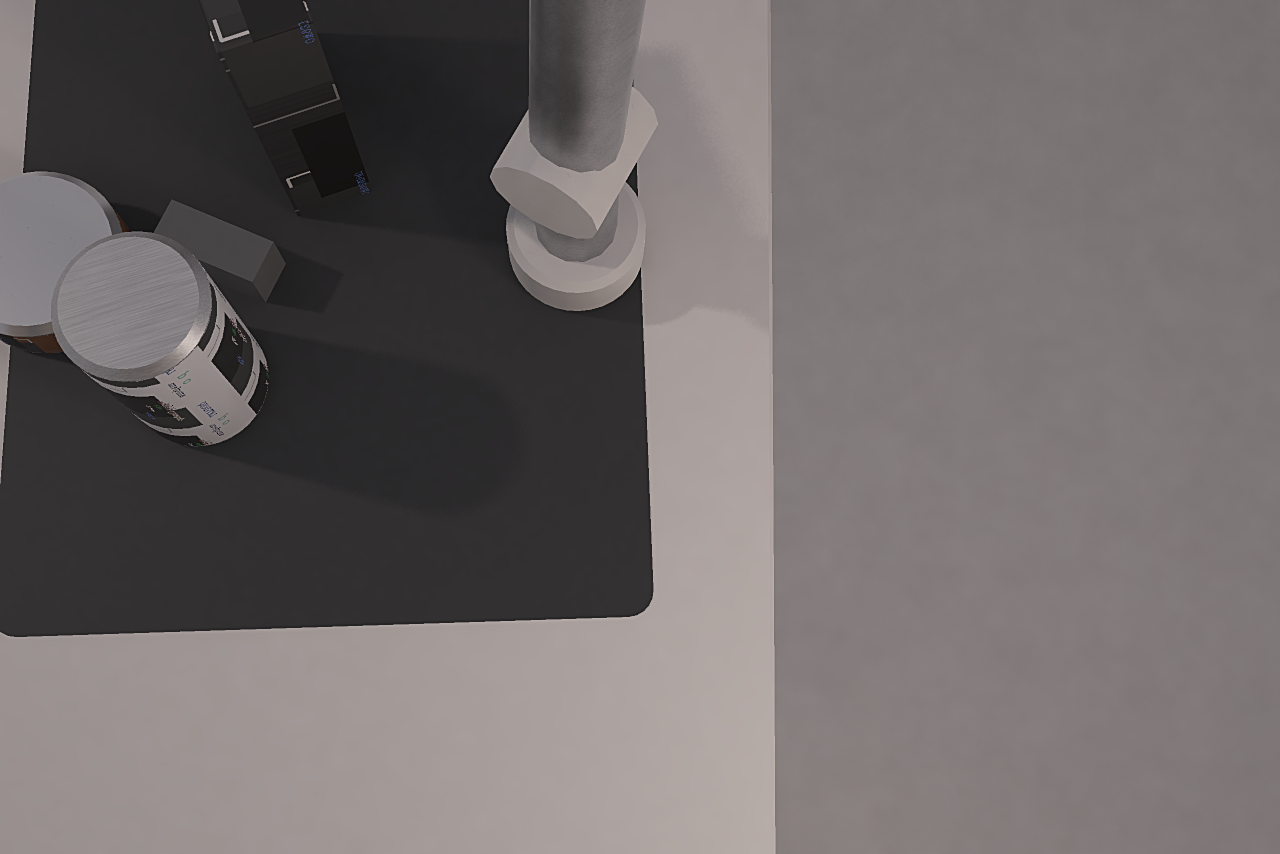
Query: I want to know how far the surface at (192, 421) is from the camera.
1. 45.2 inches
2. 26.4 inches
Result: 2. 26.4 inches
Query: How much distance separates the camera from the surface at (1042, 391)?
1. 57.3 inches
2. 28.3 inches
Result: 1. 57.3 inches
Query: Camera-wise, the can at (160, 338) or the block at (224, 250), which is closer?
1. the block
2. the can
Result: 2. the can
Query: Which of the surface at (1213, 168) or the surface at (610, 165) is the shorter distance from the camera?
1. the surface at (610, 165)
2. the surface at (1213, 168)
Result: 1. the surface at (610, 165)
Query: Distance of the surface at (407, 52) from the lens?
1. 53.9 inches
2. 30.4 inches
Result: 2. 30.4 inches
Query: Looking at this photo, what's the depth of the surface at (212, 358)?
1. 13.3 inches
2. 24.7 inches
Result: 2. 24.7 inches
Query: What is the depth value of the surface at (282, 152)?
1. 26.7 inches
2. 108.8 inches
3. 13.2 inches
4. 53.9 inches
Result: 1. 26.7 inches
Query: How far is the can at (160, 338) located from the block at (224, 250)?
1. 2.4 inches
2. 4.7 inches
3. 9.2 inches
Result: 2. 4.7 inches
